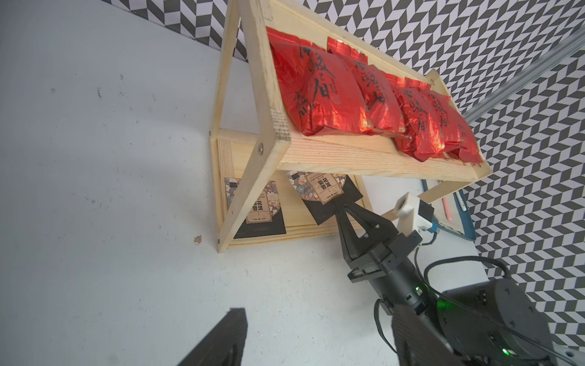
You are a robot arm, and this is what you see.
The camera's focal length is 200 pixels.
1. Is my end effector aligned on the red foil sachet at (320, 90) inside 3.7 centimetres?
No
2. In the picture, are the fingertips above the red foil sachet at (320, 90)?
No
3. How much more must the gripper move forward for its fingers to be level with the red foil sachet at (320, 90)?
3.1 inches
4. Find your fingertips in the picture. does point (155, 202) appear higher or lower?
Higher
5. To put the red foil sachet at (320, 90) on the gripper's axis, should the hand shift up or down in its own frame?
Up
